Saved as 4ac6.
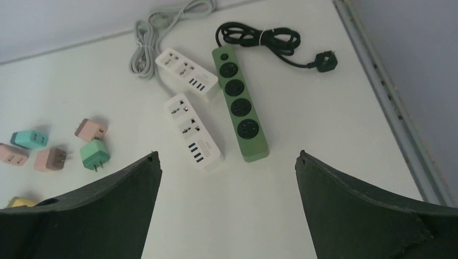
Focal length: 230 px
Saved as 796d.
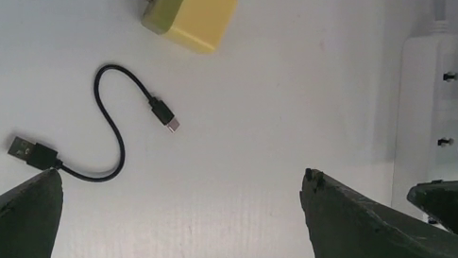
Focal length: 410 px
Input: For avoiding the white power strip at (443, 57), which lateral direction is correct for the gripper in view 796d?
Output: left
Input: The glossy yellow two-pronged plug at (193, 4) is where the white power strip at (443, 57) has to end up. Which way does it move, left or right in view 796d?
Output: left
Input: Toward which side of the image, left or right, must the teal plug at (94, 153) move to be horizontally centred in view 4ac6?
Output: right
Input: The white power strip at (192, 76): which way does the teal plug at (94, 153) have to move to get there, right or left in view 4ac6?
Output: right
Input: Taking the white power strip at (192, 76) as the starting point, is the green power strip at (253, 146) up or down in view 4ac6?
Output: down
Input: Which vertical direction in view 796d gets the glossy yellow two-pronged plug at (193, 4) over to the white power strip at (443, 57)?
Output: down
